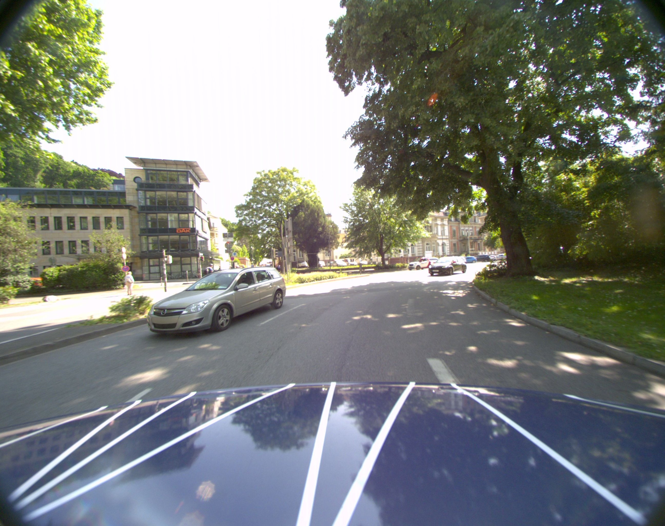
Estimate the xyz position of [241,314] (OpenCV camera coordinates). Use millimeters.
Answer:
(-2468, 1299, 6224)

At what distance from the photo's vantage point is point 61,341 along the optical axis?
5.30 m

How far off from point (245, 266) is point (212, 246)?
2046cm

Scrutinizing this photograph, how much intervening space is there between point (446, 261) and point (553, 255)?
7.97 m

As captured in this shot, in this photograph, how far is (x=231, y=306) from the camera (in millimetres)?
5841

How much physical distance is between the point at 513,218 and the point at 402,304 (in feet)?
21.3

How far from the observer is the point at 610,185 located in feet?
28.9

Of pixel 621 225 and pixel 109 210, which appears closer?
pixel 621 225

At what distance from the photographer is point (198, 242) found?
36.4 meters

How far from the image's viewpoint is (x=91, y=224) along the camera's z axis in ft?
107

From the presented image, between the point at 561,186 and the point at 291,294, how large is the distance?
1653cm

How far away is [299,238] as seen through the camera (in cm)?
4444

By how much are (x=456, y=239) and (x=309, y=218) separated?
44278mm

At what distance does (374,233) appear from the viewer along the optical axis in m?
32.5

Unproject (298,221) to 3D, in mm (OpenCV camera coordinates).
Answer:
(-5556, -6991, 37107)

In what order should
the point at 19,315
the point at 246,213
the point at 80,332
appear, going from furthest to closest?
the point at 246,213 > the point at 19,315 > the point at 80,332

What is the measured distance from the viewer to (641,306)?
582 centimetres

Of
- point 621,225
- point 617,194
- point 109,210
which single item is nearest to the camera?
point 617,194

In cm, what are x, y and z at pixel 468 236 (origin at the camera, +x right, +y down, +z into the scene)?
(3545, -755, 6160)

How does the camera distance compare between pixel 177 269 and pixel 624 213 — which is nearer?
pixel 624 213

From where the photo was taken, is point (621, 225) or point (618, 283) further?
point (621, 225)

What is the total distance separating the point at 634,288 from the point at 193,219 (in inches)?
1815

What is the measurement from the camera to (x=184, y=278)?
35055 mm
